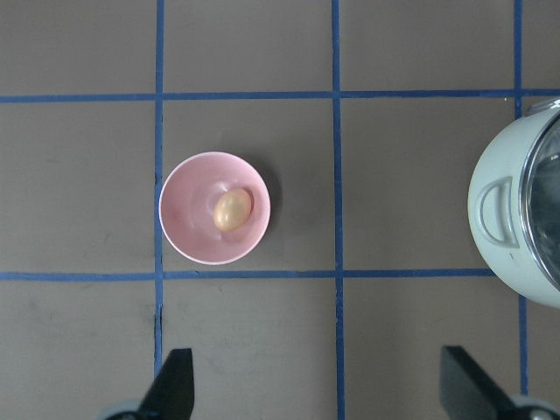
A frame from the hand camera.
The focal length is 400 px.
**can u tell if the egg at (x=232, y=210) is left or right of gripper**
left

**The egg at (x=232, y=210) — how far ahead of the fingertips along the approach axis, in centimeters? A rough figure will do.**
32 centimeters

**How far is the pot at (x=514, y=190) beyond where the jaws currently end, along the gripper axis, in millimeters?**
246 millimeters

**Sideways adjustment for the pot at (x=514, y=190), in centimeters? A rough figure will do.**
right: 22 centimeters

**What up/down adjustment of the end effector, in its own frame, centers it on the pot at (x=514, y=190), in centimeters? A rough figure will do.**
up: 5 centimeters

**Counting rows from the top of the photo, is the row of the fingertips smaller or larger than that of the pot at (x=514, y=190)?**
larger

